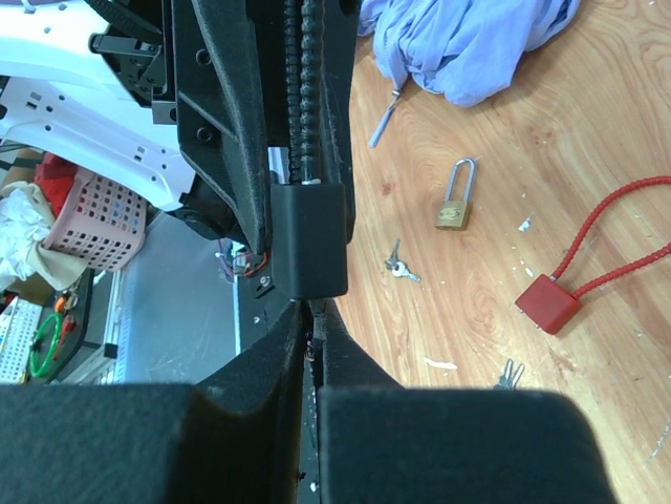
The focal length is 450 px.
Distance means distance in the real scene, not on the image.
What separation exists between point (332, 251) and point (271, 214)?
24 mm

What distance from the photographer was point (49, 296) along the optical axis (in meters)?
1.485

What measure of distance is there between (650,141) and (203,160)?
32.7 cm

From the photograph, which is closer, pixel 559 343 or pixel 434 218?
pixel 559 343

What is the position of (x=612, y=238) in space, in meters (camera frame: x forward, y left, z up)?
(0.326, -0.201, 0.010)

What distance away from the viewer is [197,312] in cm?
71.6

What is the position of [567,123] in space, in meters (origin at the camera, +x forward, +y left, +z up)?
(0.383, -0.198, 0.110)

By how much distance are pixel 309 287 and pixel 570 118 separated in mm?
355

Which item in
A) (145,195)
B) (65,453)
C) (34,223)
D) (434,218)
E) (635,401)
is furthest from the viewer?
(34,223)

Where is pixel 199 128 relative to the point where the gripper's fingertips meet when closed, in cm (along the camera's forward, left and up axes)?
(3.1, 4.8, 6.8)

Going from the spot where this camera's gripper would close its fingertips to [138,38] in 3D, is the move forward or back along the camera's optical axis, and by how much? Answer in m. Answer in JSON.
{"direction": "forward", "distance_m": 0.120}

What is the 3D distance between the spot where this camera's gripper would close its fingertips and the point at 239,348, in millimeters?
477

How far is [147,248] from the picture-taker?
96.9 cm

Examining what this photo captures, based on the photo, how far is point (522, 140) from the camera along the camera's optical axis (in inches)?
16.06

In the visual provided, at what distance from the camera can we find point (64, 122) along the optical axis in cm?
43.4

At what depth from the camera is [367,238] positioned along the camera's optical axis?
506mm

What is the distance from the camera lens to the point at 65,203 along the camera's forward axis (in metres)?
0.857

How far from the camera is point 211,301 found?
0.694 metres

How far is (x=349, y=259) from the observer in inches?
20.25

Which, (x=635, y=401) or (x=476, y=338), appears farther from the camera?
(x=476, y=338)

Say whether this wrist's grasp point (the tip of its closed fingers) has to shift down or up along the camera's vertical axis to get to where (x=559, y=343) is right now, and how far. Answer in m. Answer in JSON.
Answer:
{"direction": "down", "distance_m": 0.048}

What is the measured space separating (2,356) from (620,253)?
1.671 m

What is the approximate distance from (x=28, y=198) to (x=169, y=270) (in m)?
0.304

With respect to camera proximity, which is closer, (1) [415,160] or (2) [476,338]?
(2) [476,338]

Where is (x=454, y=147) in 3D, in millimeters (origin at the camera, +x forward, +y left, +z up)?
(463, -122, 107)

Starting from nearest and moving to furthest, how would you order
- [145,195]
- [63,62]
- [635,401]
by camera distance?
[635,401] → [63,62] → [145,195]

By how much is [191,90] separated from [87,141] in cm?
34.7
